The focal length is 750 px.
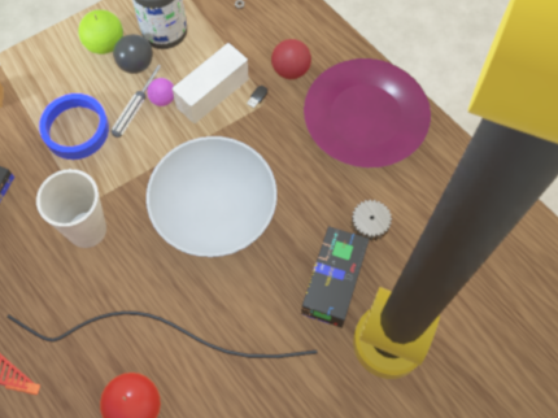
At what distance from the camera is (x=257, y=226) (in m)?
0.962

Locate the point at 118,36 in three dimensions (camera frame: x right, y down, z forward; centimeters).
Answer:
(-23.0, -24.7, 105.9)

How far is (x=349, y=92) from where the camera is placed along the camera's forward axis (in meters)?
1.063

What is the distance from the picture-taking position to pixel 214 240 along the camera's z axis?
97.4cm

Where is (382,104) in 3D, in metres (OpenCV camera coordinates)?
(0.143, -0.146, 1.056)

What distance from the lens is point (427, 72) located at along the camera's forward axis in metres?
2.193

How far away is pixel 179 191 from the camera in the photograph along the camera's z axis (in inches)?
39.17

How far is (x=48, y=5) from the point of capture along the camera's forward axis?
2.281 meters

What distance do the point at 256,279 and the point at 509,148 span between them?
2.017ft

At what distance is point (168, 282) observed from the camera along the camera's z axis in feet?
3.142

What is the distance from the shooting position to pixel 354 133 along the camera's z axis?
40.87 inches
